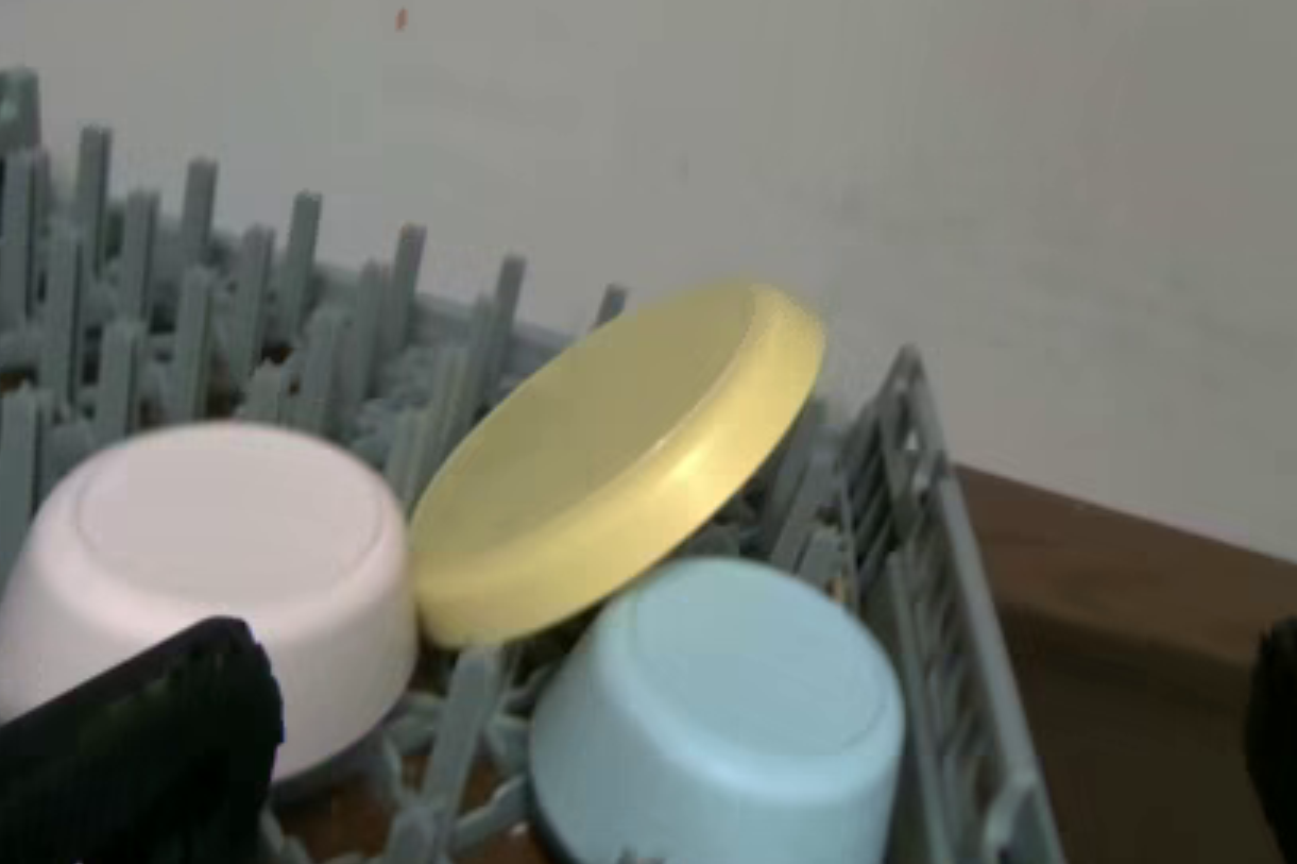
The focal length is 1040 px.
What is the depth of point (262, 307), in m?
0.50
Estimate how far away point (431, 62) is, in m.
0.59
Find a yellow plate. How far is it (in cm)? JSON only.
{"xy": [635, 432], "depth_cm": 34.4}
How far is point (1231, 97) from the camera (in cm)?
59.0
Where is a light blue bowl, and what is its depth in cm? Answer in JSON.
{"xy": [721, 702], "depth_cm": 29.1}
